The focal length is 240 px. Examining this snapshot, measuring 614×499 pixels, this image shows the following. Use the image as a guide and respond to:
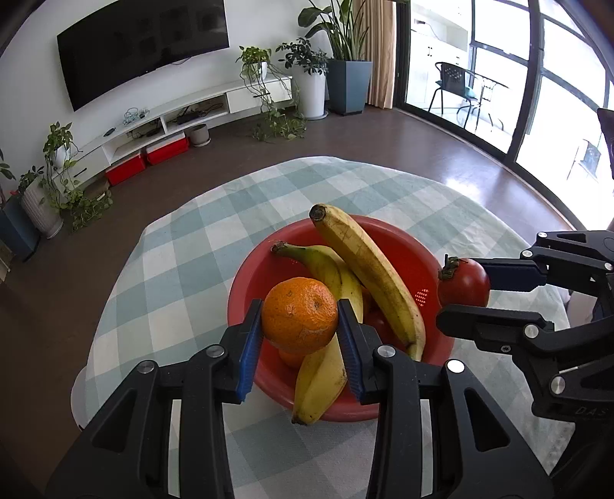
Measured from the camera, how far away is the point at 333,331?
105mm

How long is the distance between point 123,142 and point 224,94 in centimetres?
91.2

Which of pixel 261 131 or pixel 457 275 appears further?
pixel 261 131

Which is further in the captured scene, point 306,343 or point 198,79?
point 198,79

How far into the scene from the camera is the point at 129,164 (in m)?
1.39

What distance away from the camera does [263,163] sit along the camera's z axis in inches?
53.67

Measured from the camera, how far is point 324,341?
10.2 centimetres

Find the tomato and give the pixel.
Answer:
(463,282)

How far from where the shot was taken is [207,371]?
0.209ft

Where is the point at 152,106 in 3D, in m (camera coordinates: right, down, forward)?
(-1.165, -1.107, 1.370)

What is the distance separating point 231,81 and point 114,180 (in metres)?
1.23

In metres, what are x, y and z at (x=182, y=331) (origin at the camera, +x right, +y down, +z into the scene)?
(-0.127, 0.092, 0.225)

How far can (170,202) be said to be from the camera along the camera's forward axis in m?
1.19

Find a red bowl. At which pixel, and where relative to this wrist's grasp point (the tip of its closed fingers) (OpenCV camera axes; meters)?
[432, 269], offset (0.125, -0.013, 0.066)

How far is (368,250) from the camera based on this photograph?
17.9 centimetres

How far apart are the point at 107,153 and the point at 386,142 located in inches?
80.69

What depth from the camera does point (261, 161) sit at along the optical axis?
138.5 cm

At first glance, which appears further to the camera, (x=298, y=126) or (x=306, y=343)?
(x=298, y=126)

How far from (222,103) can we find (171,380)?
78.37 inches
